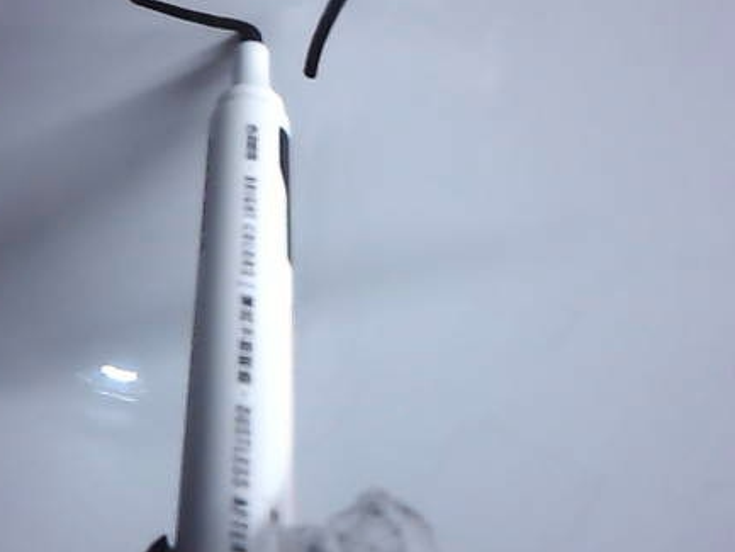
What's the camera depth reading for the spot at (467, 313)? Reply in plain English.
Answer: It's roughly 8.1 inches from the lens.
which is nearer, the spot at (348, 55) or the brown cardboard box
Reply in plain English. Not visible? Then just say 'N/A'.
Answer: N/A
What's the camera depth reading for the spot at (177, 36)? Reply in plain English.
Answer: Roughly 6.4 inches from the viewpoint.
